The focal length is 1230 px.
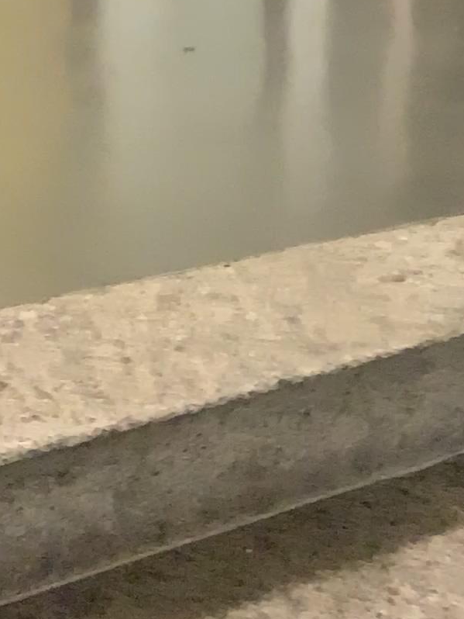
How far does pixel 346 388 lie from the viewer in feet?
4.32

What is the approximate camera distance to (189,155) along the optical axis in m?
1.90

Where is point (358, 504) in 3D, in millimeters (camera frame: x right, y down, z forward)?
(136, 209, 1338)

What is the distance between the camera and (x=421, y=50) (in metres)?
2.53

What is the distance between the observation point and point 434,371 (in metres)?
1.36

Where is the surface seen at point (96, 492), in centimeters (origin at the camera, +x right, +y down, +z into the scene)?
(-13, 17, 121)

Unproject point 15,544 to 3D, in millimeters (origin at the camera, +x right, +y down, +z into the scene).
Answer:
(-198, 215, 1185)

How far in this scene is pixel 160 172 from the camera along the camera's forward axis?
1.82m

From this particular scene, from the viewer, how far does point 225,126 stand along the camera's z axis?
6.70 feet

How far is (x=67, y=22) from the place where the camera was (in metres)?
2.72

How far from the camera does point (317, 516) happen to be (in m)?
1.32

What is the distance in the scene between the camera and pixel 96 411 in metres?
1.20
